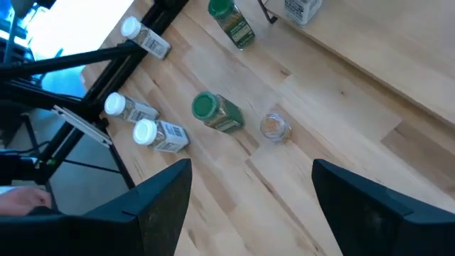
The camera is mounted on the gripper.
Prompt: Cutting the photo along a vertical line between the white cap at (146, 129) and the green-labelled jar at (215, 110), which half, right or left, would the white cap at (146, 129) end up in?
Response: Left

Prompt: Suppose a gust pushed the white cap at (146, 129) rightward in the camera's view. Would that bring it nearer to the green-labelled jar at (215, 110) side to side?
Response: Yes

